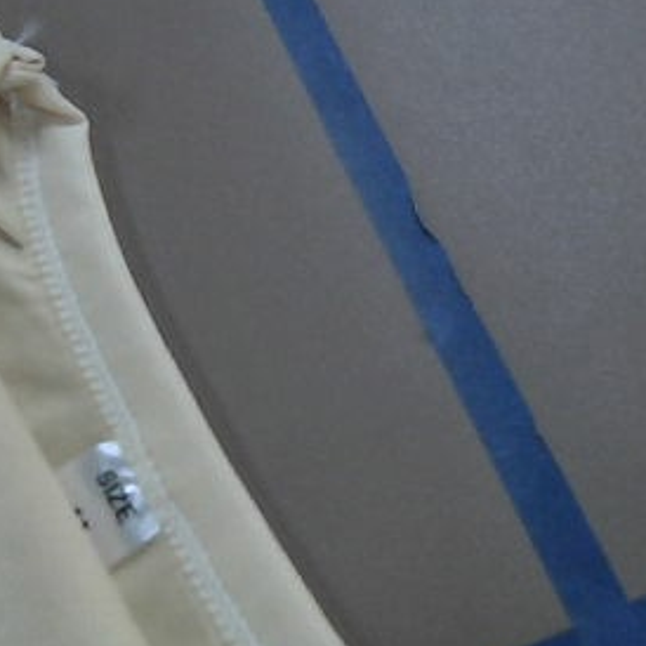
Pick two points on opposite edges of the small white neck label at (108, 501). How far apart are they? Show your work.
Actual span ~ 2.0 cm
Edges: (82, 455), (136, 549)
Span in pixels = sqrt((136 - 82)**2 + (549 - 455)**2) = 108 px
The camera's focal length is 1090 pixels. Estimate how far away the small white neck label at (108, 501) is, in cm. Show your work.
Distance = focal length * actual span / span in pixels = 1090 * 2.0 / 108 = 20.2 cm
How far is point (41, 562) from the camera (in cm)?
16.9
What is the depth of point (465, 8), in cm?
22.4
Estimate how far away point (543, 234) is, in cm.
20.2
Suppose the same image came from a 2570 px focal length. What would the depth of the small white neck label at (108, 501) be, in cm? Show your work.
Distance = focal length * actual span / span in pixels = 2570 * 2.0 / 108 = 47.6 cm
